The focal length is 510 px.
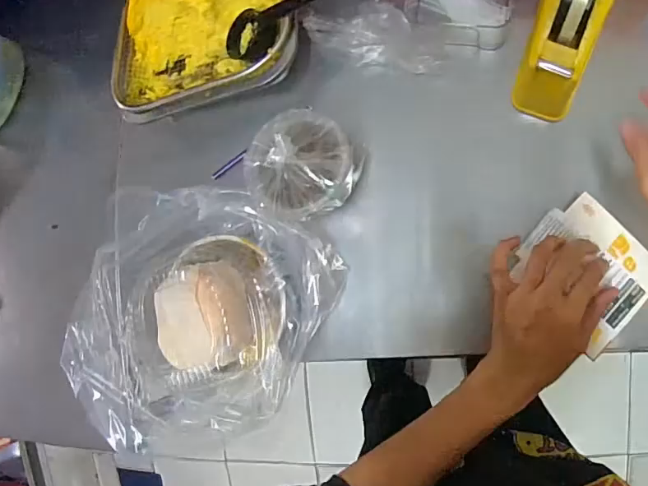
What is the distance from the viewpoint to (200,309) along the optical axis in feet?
1.298

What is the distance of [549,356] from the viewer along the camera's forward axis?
0.351 metres

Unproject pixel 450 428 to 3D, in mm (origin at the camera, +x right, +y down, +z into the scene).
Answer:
(90, 137, 350)

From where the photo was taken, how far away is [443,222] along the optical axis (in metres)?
0.477

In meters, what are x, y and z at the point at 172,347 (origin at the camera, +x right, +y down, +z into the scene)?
(-0.129, 0.079, 0.403)

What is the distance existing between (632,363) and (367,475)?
111.5 centimetres

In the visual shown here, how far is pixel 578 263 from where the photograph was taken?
1.192 feet

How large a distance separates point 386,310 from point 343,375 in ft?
2.878

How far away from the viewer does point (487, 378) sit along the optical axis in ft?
1.173

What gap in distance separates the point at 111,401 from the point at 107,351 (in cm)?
4.6

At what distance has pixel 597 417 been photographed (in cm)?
111.5

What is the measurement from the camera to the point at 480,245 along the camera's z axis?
0.467 meters

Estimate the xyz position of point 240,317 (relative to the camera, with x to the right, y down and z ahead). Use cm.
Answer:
(-7.0, 5.7, 40.9)

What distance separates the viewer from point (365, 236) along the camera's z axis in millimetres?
496

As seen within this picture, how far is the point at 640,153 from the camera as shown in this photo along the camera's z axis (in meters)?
0.304
